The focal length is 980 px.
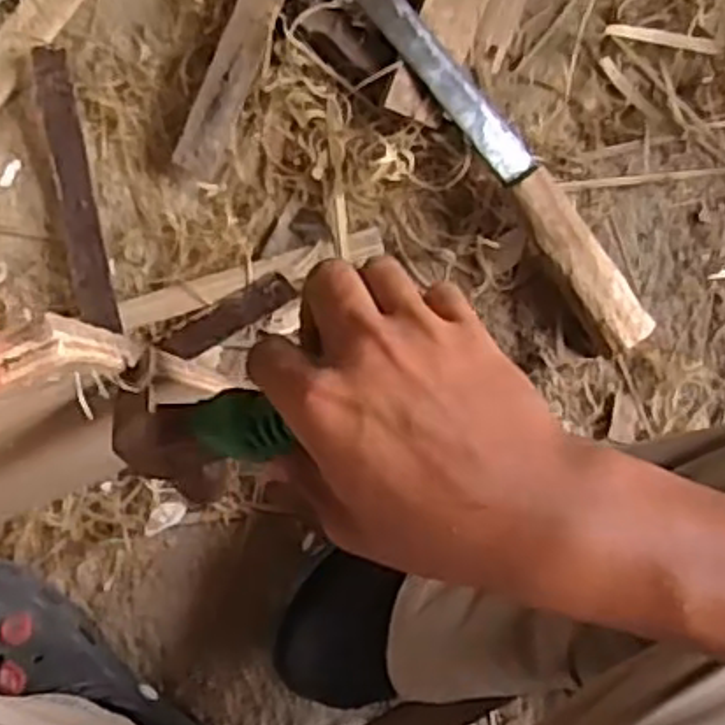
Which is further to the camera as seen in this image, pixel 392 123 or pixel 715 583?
pixel 392 123

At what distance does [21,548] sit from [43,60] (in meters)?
0.36

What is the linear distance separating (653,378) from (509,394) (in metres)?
0.45

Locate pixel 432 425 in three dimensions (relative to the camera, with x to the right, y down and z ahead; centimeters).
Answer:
(2.3, 2.0, 31.3)

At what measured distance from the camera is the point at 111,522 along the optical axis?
2.432 feet

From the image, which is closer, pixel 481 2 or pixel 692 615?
pixel 692 615

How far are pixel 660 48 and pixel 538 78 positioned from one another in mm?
100

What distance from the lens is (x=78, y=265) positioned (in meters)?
0.75

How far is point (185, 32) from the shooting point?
75.2 centimetres

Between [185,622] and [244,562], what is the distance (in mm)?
63

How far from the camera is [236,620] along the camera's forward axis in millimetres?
744

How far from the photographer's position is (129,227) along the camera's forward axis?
2.503 feet

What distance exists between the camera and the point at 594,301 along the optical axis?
0.71m

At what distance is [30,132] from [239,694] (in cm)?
45.2

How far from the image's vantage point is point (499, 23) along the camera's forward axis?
28.98 inches

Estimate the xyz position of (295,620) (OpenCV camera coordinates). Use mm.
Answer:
(-42, 168, 646)

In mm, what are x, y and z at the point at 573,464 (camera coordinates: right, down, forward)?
(68, 32, 310)

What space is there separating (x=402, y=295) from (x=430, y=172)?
41.3 cm

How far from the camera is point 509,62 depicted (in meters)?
0.74

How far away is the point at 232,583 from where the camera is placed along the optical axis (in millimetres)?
744
